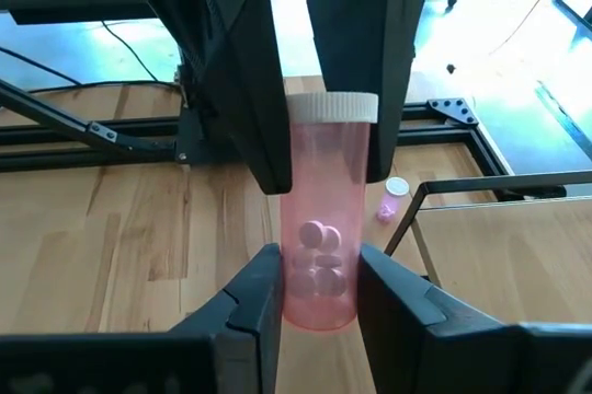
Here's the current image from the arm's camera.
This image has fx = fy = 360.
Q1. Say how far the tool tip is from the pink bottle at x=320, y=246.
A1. 0.7 inches

